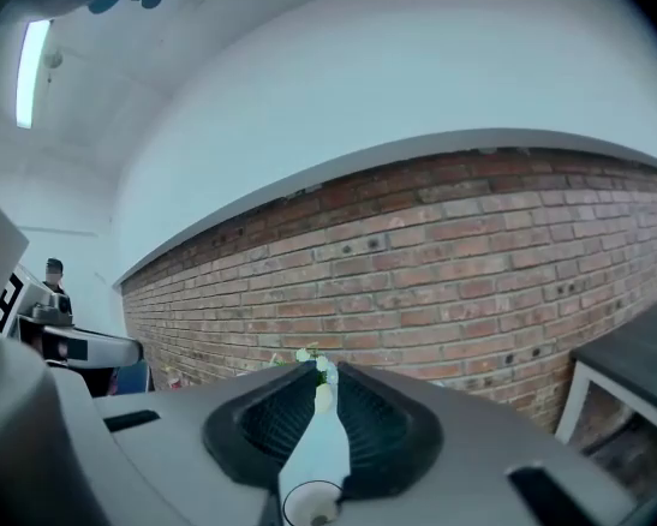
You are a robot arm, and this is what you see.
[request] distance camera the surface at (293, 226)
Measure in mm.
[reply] Looking through the camera, the surface at (293, 226) is about 637 mm away.
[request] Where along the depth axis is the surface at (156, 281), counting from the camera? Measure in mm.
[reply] From the look of it, the surface at (156, 281) is 1045 mm from the camera.
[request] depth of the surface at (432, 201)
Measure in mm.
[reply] The range from the camera to the surface at (432, 201) is 482 mm.
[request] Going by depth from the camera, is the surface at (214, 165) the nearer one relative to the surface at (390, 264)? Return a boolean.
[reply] False
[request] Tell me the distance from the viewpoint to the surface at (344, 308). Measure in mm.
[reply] The camera is separated from the surface at (344, 308) by 554 mm.
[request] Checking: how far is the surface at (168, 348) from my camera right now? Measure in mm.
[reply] Measured from the camera, the surface at (168, 348) is 961 mm away.
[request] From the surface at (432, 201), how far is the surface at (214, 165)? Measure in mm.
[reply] The estimated distance from the surface at (214, 165) to the surface at (432, 201) is 819 mm.
